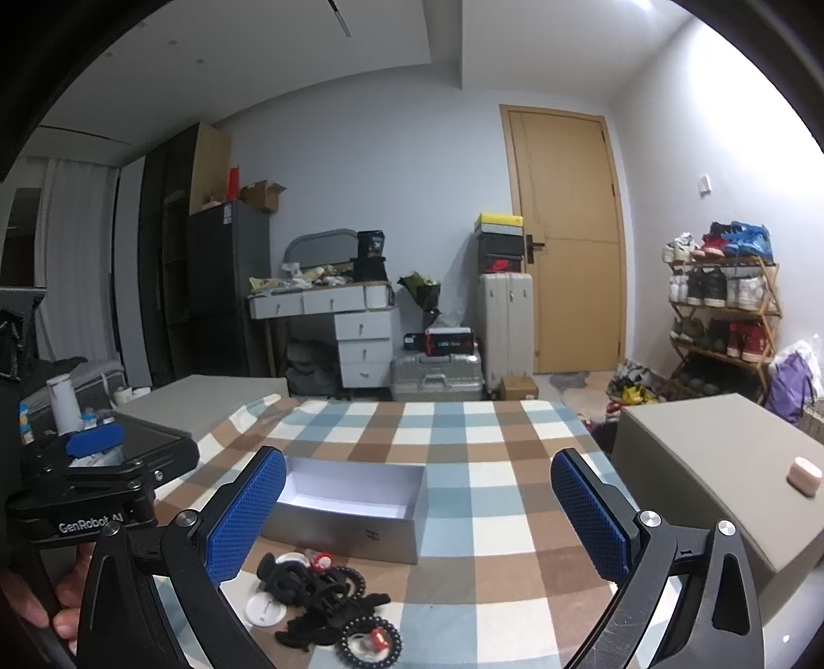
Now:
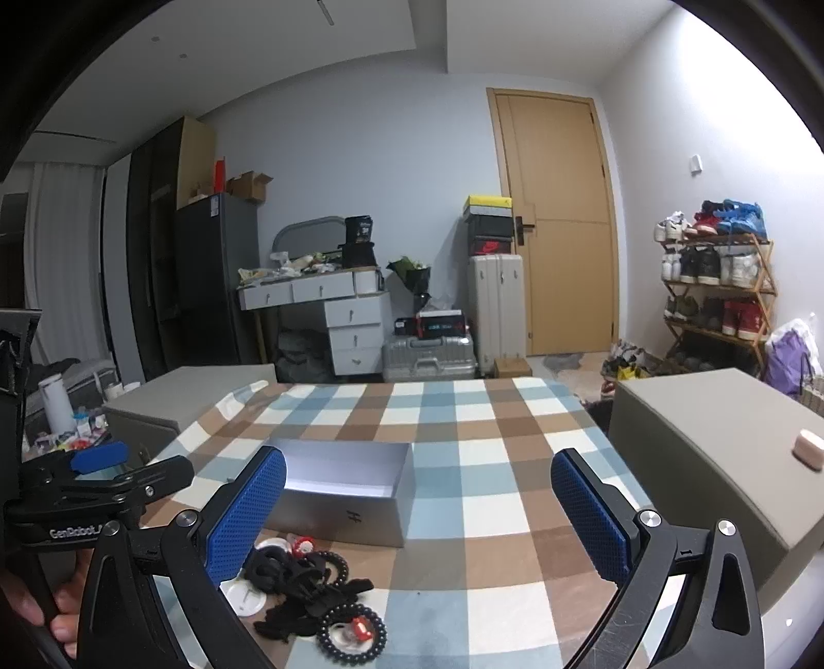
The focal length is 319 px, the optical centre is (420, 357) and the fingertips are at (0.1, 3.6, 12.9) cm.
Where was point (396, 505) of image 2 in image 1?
[413, 526]
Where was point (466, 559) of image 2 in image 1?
[476, 576]
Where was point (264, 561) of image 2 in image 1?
[286, 575]
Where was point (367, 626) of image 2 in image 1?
[384, 636]
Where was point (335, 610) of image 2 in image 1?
[354, 622]
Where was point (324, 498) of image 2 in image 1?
[340, 516]
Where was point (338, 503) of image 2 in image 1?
[355, 522]
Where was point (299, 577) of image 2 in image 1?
[322, 592]
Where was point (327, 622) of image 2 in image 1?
[347, 633]
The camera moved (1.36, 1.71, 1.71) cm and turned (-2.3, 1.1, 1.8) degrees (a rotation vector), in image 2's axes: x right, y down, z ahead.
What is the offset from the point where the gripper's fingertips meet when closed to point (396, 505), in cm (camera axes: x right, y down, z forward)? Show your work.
Match in image 1: (413, 526)
Lens distortion: too large to triangulate
Depth by eye ≈ 24.5 cm
Right of the camera ≈ -2.0 cm
Down from the camera ≈ 12.4 cm
From the fingertips = (right, down, depth) - fingertips = (-2.0, 12.4, 24.5) - (0.1, 3.6, 12.9) = (-2.1, 8.8, 11.6) cm
Would the fingertips close on that exact spot? no
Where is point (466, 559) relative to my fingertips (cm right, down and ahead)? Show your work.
Match in image 1: (476, 576)
Lens distortion: too large to triangulate
Depth by eye ≈ 23.9 cm
Right of the camera ≈ 4.1 cm
Down from the camera ≈ 17.9 cm
From the fingertips = (right, down, depth) - fingertips = (4.1, 17.9, 23.9) - (0.1, 3.6, 12.9) = (4.0, 14.3, 11.0) cm
Would the fingertips close on that exact spot? no
